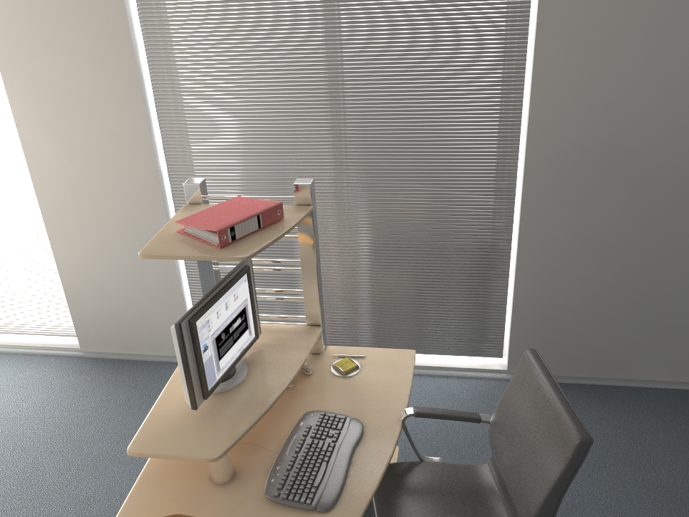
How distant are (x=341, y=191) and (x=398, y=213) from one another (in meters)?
0.34

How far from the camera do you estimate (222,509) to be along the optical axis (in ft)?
7.07

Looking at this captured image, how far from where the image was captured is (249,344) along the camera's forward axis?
8.58ft

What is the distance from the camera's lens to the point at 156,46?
10.9 ft

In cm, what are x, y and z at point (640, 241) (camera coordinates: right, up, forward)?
(155, 9, 335)

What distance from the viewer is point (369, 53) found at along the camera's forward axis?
318 centimetres

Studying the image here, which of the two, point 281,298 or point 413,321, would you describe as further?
point 413,321

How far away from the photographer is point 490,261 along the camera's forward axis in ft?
11.8

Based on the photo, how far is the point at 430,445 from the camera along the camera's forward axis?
3.39m

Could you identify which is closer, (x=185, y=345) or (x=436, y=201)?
(x=185, y=345)

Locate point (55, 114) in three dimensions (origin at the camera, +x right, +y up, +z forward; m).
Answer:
(-1.60, 0.80, 3.50)

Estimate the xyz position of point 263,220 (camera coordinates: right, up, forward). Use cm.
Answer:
(-30, 14, 239)

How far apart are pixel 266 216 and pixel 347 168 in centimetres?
117

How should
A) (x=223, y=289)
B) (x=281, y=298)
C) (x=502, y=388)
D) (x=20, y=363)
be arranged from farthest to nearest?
(x=20, y=363)
(x=502, y=388)
(x=281, y=298)
(x=223, y=289)

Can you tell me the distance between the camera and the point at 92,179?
12.0ft

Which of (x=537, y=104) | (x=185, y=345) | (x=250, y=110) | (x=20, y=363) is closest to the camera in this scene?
(x=185, y=345)

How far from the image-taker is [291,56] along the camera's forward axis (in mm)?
3243

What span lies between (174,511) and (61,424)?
1.85 m

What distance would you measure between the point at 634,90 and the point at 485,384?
5.97 feet

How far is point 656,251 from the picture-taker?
11.0 ft

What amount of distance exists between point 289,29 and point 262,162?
730mm

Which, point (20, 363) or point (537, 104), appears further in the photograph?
point (20, 363)

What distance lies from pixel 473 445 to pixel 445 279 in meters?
0.94
